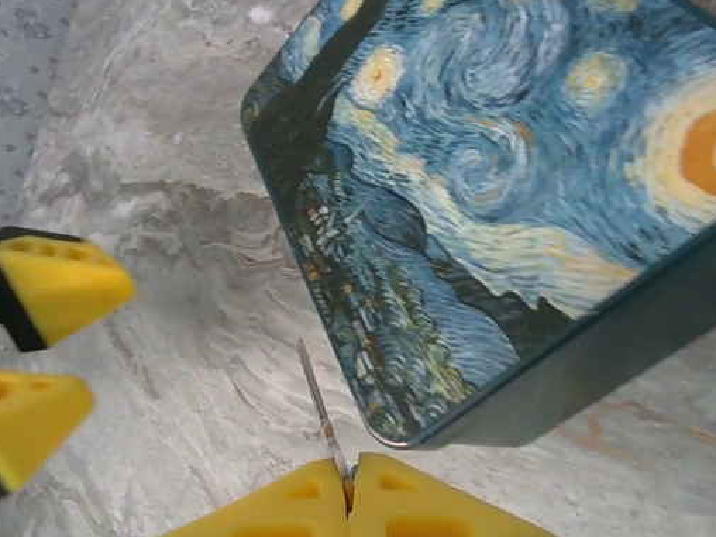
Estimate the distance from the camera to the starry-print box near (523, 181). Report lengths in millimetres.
142 millimeters
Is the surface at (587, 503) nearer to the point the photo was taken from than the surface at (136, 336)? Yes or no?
Yes
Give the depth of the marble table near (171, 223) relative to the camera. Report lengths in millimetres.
406 millimeters
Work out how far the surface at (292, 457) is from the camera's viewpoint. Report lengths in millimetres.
270 millimeters
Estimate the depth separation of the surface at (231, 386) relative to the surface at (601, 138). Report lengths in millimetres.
182 millimeters
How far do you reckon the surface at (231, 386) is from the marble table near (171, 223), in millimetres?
152 millimeters
